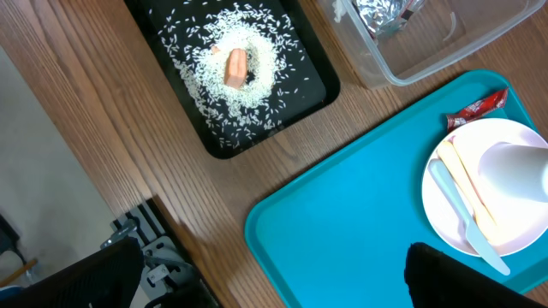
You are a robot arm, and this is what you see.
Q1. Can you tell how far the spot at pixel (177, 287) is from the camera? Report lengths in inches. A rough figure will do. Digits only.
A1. 14

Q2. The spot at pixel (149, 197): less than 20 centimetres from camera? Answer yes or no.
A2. no

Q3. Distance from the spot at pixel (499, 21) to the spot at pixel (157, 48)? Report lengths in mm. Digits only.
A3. 421

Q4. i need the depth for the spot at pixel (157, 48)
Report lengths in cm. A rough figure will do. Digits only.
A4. 37

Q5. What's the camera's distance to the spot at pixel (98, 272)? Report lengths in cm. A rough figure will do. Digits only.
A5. 7

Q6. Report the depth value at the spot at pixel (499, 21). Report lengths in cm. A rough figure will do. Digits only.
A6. 32

